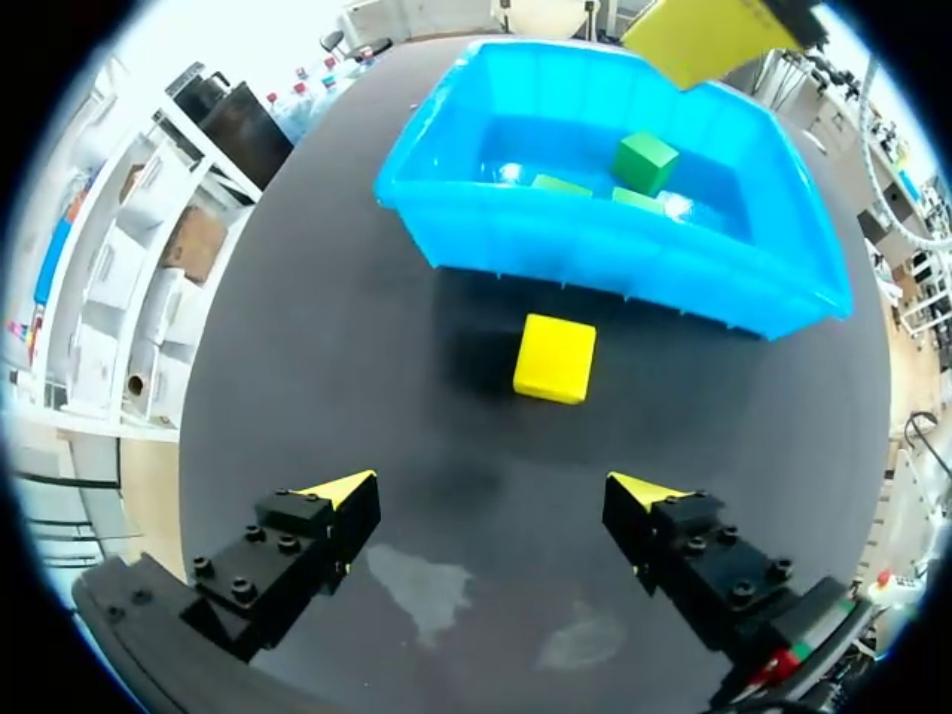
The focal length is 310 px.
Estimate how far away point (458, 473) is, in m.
0.149
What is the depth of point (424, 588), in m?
0.137
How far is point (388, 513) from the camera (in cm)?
14.8
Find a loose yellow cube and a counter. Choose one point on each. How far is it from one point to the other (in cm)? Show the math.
Loose yellow cube: at (555, 359), depth ≈ 12.6 cm
Counter: at (372, 387), depth ≈ 16.3 cm
Difference in the image plane ≈ 9.2 cm
Depth difference = 16.3 - 12.6 = 3.7 cm
Straight-line distance = √(difference in the image plane² + depth difference²) = √(9.2² + 3.7²) = 9.9 cm
